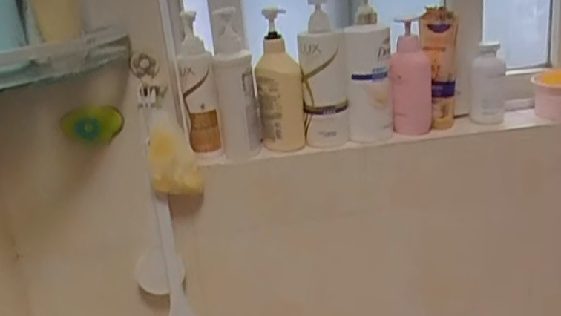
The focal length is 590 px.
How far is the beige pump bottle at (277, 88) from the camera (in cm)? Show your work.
Edge pixels: (269, 7), (287, 152)
Real span ≈ 22.4 cm
Apparent span = √((287 - 269)² + (152 - 7)²) = 146 px
Depth = focal length × real span / apparent span = 590 × 22.4 / 146 = 90.5 cm
